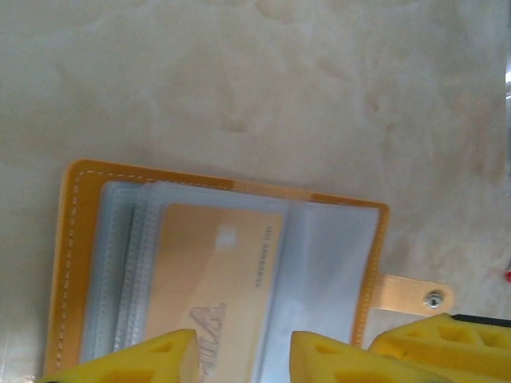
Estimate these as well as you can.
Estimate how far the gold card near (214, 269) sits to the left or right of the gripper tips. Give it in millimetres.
left by 10
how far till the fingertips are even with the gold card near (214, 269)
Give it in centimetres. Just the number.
3.4
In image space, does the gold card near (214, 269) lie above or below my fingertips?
above
